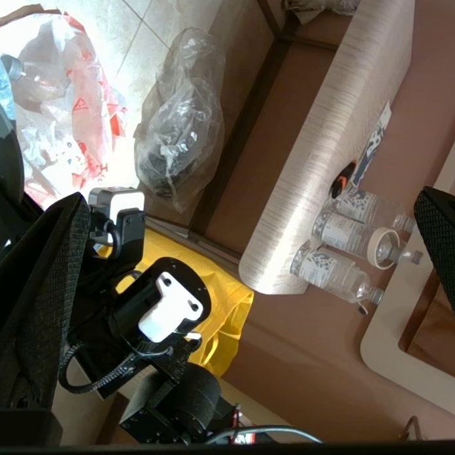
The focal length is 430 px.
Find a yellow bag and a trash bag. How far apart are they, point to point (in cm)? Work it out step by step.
Yellow bag: at (230, 293), depth ≈ 82.2 cm
Trash bag: at (178, 148), depth ≈ 84.3 cm
Offset in the image plane ≈ 30.2 cm
Depth offset = 84.3 − 82.2 = 2.1 cm
Distance = √(offset in the image plane² + depth offset²) = √(30.2² + 2.1²) = 30.3 cm
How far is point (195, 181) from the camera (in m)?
0.972
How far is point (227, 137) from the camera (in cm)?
121.7
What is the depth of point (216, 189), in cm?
122.8
